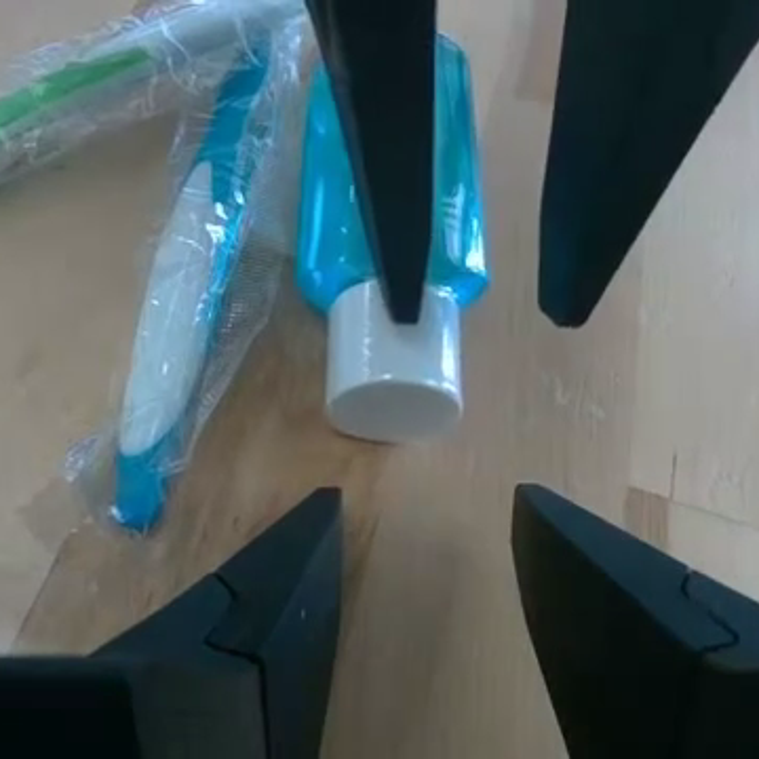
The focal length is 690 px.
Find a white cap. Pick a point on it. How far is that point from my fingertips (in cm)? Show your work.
Where the fingertips would meet: pixel (436, 506), depth ≈ 11.0 cm
White cap: pixel (395, 361), depth ≈ 10.5 cm
Ahead = object depth − fingertip depth = 10.5 − 11.0 = -0.5 cm
Right of the fingertips ≈ -0.7 cm
Down from the fingertips ≈ -2.3 cm
Total distance = √(ahead² + right² + down²) = √((-0.5)² + (-0.7)² + (-2.3)²) = 2.5 cm
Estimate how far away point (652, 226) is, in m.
0.163
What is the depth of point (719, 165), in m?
0.179
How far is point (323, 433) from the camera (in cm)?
12.1
